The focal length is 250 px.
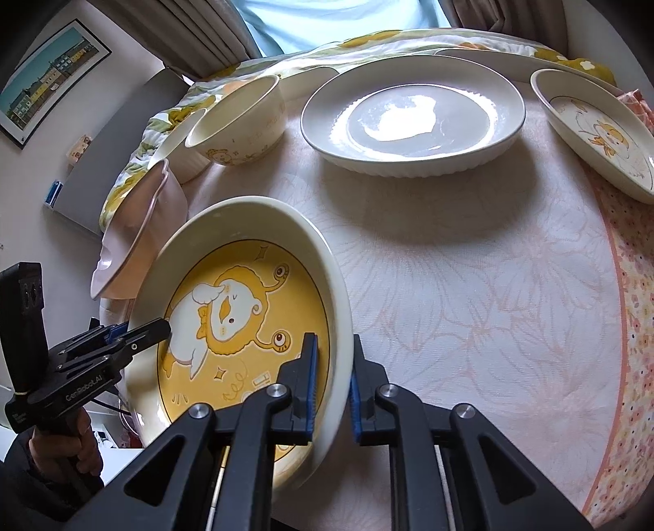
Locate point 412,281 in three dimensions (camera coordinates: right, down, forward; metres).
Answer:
(0.043, 0.002, 0.124)

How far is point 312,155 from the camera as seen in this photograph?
0.637 feet

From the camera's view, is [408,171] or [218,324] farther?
[218,324]

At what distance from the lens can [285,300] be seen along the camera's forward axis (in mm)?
140

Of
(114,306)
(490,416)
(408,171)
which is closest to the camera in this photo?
(490,416)

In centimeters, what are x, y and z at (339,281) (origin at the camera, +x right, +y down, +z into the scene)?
(0.5, 0.1, 10.0)

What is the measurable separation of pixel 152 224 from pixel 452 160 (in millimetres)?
214

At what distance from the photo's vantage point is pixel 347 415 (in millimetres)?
111

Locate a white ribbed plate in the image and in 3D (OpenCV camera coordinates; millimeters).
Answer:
(413,119), at (70, -130, 167)

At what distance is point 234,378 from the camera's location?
0.447 ft

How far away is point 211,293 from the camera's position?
16.9 centimetres

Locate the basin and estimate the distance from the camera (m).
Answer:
(135,245), 0.155 m

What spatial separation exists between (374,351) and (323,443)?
5.3 centimetres

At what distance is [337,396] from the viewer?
0.084 m

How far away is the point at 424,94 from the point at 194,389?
0.308 metres

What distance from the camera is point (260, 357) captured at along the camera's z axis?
13.5 cm

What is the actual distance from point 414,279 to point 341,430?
85mm

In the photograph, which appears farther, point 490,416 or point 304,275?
point 304,275

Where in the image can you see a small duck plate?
[597,131]

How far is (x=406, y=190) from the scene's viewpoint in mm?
145
